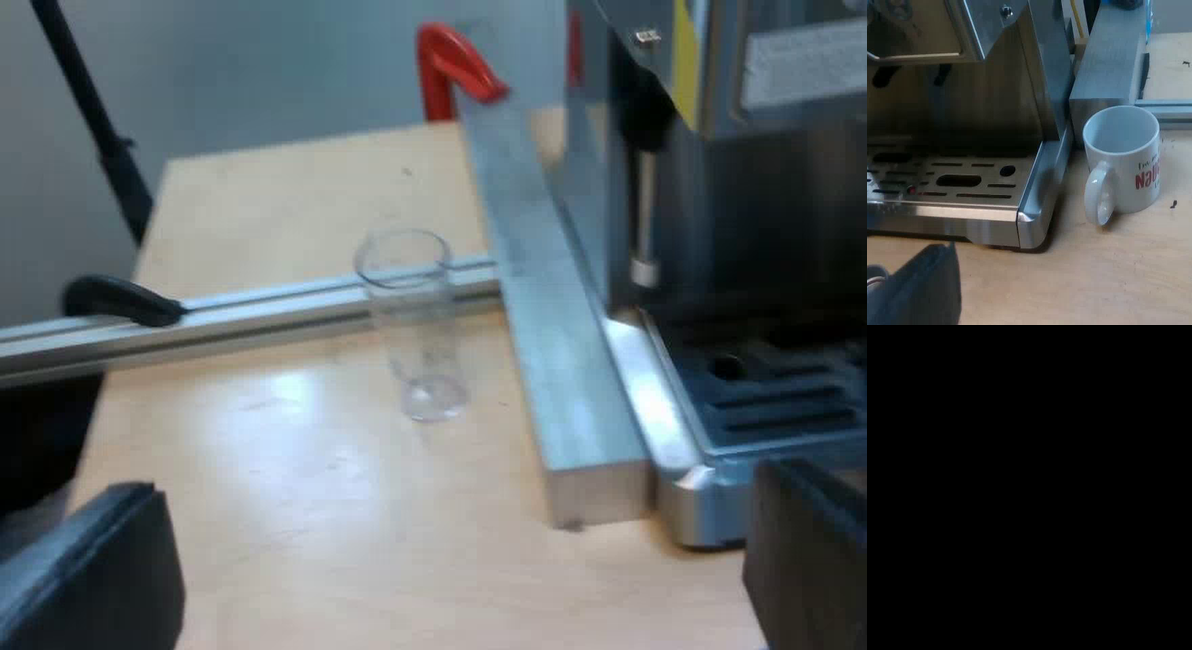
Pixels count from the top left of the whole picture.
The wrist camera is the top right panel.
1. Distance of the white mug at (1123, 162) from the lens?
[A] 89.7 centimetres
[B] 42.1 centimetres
B
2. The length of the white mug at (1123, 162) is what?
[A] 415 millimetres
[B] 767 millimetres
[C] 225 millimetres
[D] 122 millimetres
D
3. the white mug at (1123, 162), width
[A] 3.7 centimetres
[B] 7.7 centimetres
B
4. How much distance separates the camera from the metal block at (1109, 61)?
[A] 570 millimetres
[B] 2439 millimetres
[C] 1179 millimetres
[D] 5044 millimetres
A
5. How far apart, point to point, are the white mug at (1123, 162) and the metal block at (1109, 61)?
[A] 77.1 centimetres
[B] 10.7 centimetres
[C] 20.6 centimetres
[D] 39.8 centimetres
C
